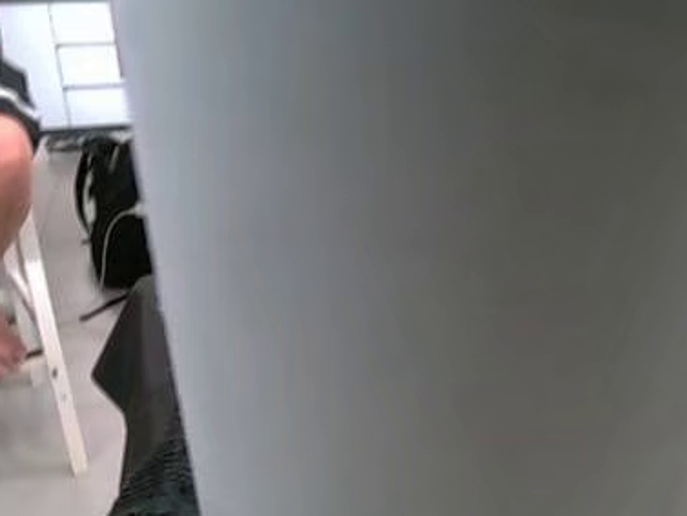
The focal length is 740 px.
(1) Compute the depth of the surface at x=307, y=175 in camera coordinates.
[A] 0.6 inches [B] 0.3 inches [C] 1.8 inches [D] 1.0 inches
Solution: C
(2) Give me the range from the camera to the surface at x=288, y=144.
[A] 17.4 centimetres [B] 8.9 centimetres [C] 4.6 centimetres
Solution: C
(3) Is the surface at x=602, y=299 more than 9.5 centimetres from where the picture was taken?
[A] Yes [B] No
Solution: B
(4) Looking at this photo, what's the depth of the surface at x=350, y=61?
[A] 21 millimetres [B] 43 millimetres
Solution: B
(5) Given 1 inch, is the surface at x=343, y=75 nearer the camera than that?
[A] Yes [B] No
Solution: B
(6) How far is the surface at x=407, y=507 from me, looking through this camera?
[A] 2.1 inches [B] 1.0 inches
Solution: A
